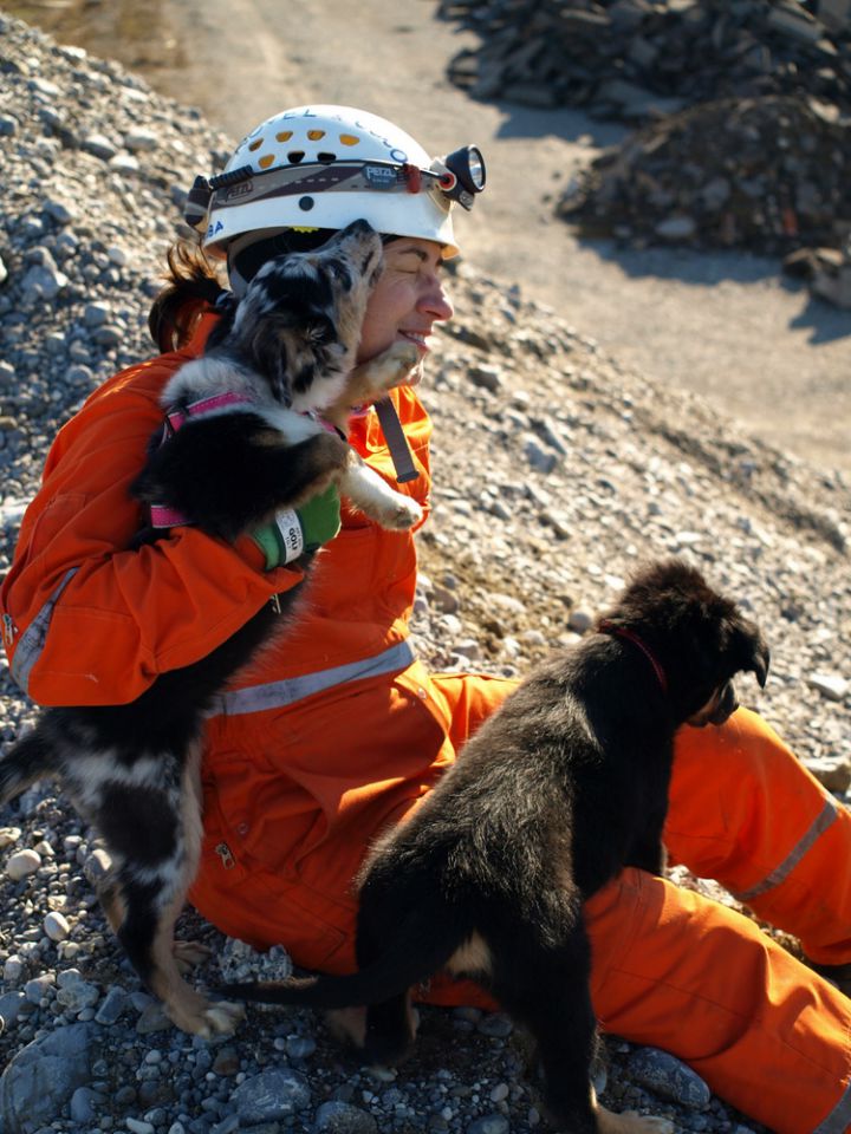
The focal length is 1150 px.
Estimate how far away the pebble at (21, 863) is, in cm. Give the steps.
Edges: (5, 874), (40, 856)
Real size: about 13.2 cm
Size in pixels = sqrt((40 - 5)^2 + (874 - 856)^2) = 39 px
Distance = focal length * real size / size in pixels = 1150 * 13.2 / 39 = 389.2 cm
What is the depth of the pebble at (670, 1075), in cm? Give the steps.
Edges: (632, 1057), (709, 1103)
Real size: about 25.4 cm
Size in pixels = sqrt((709 - 632)^2 + (1103 - 1057)^2) = 90 px
Distance = focal length * real size / size in pixels = 1150 * 25.4 / 90 = 324.6 cm
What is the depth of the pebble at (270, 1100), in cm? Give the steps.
Edges: (235, 1113), (307, 1085)
Real size: about 20.5 cm
Size in pixels = sqrt((307 - 235)^2 + (1113 - 1085)^2) = 77 px
Distance = focal length * real size / size in pixels = 1150 * 20.5 / 77 = 306.2 cm
